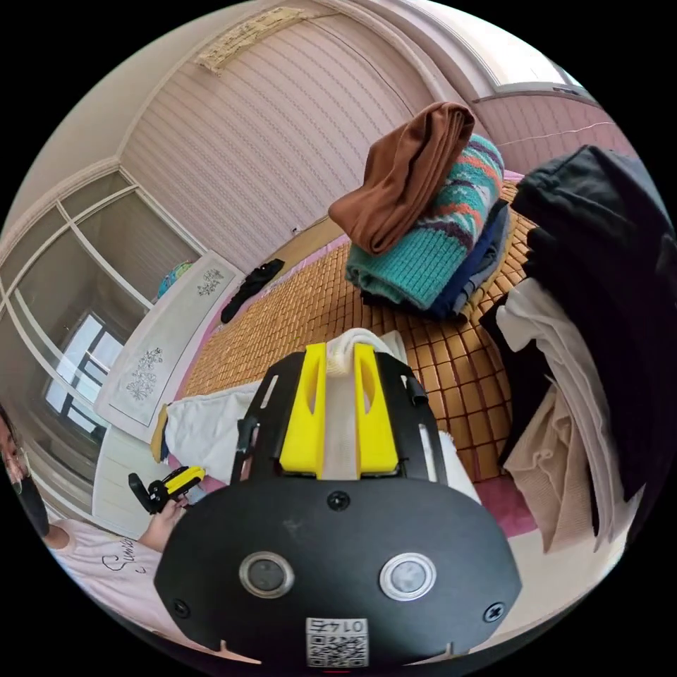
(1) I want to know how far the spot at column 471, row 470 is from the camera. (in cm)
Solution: 18.0
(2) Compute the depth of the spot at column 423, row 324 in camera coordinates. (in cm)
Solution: 34.7
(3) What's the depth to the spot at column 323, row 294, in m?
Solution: 0.639
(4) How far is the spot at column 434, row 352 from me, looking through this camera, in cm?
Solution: 30.3
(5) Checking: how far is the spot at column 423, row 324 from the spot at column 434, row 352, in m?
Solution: 0.066
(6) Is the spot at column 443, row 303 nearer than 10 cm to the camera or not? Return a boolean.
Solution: false
